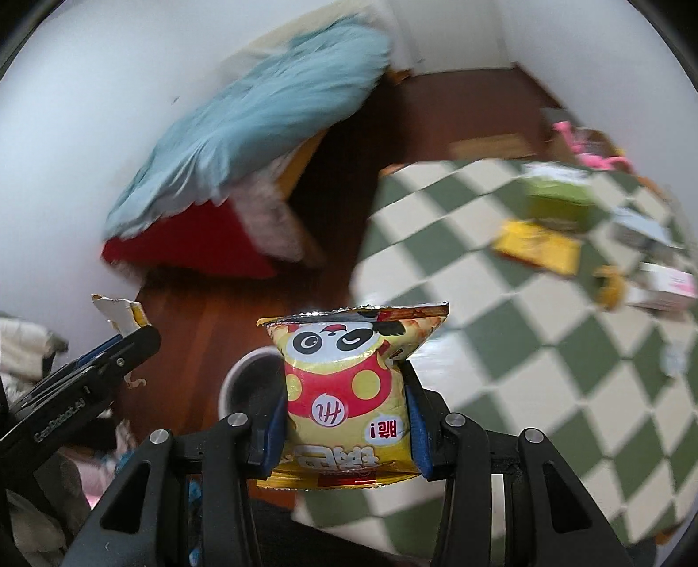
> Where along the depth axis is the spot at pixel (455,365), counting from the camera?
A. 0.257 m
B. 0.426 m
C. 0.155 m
A
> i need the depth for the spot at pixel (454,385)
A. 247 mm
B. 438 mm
A
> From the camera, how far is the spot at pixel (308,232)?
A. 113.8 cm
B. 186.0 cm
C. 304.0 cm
A
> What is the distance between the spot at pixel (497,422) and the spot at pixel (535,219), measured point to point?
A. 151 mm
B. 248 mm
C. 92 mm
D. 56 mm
B
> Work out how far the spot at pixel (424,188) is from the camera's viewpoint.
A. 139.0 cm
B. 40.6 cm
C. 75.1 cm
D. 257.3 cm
B
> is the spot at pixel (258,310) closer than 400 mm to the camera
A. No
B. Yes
A
